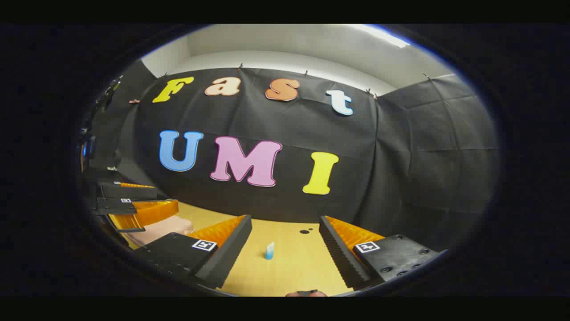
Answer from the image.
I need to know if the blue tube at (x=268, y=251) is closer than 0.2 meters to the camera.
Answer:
Nope.
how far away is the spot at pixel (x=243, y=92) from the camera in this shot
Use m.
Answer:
Looks like 0.667 meters.
